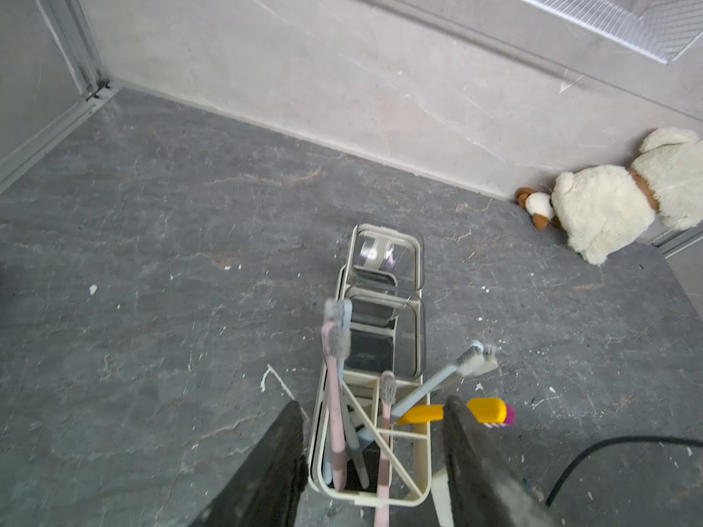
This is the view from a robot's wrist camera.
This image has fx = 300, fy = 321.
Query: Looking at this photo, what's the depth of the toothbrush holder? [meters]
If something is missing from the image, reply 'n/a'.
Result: About 0.219 m
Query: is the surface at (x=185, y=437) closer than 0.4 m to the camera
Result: Yes
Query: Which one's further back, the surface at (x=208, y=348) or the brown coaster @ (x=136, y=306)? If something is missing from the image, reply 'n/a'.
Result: n/a
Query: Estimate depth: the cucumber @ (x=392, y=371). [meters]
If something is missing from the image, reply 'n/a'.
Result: n/a
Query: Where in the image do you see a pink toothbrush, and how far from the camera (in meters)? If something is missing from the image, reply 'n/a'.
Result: (x=382, y=478), 0.208 m
